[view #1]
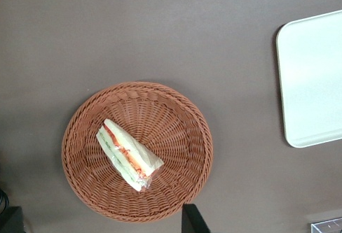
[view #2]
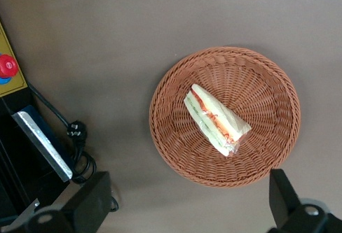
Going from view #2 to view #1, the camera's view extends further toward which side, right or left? right
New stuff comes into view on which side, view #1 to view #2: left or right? left
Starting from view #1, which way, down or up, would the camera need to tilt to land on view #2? down
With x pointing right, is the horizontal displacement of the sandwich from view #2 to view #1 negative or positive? negative
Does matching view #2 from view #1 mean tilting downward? yes
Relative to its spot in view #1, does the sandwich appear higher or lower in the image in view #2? higher
